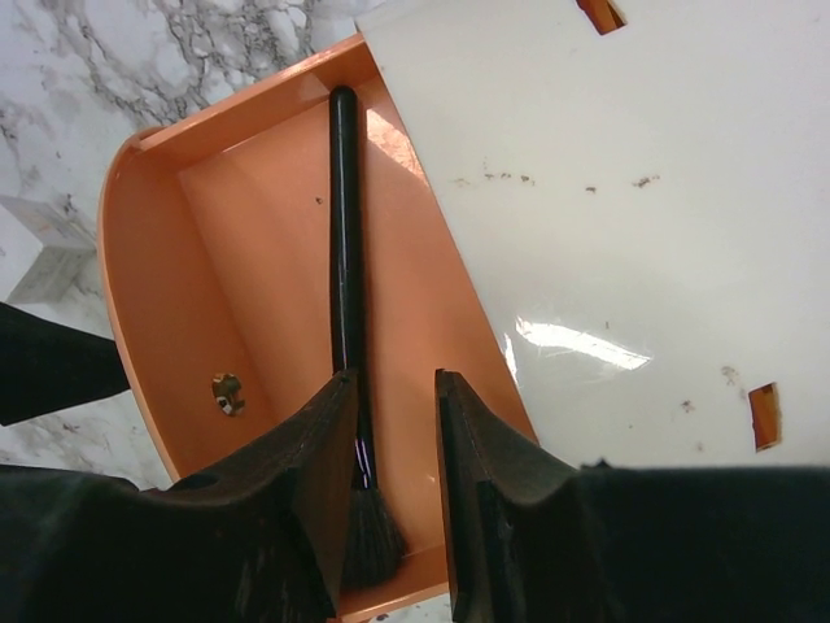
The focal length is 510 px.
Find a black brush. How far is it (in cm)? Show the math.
Pixel: (376, 548)
Edge pixels: (352, 90), (375, 584)
Apparent size = √((375 - 352)² + (584 - 90)²) = 495 px
Actual size ≈ 18.6 cm
Distance = focal length × actual size / apparent size = 510 × 18.6 / 495 = 19.2 cm
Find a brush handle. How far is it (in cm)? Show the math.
Pixel: (346, 279)
Edge pixels: (338, 87), (357, 486)
Apparent size = √((357 - 338)² + (486 - 87)²) = 399 px
Actual size ≈ 15.0 cm
Distance = focal length × actual size / apparent size = 510 × 15.0 / 399 = 19.2 cm
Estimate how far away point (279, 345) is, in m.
0.208
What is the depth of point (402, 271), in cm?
19.7
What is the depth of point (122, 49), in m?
0.385
